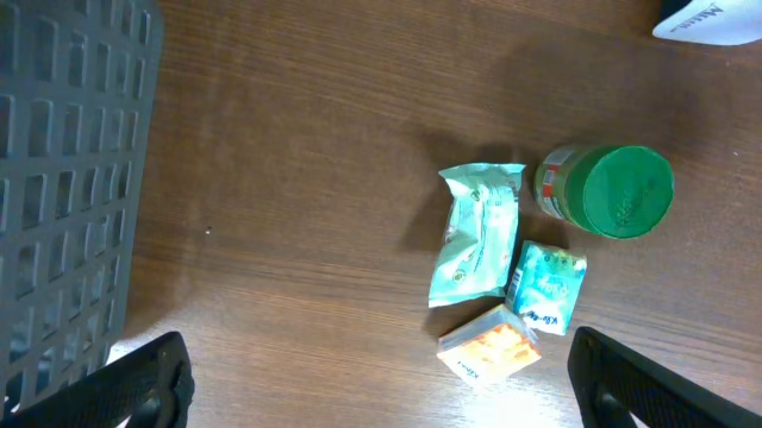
In this picture, the packet at (469, 277) is left of the gripper or right?
Answer: Should be right.
how far forward along the tool axis is the packet at (469, 277) relative to the finger tips
Answer: Close to 7.5 inches.
